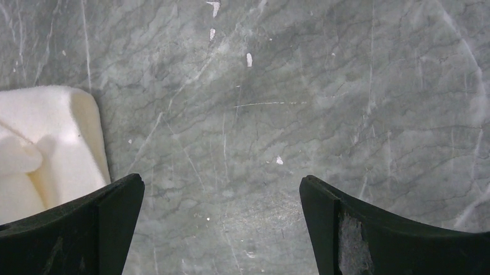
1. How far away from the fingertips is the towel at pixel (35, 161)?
It's 24.1 cm.
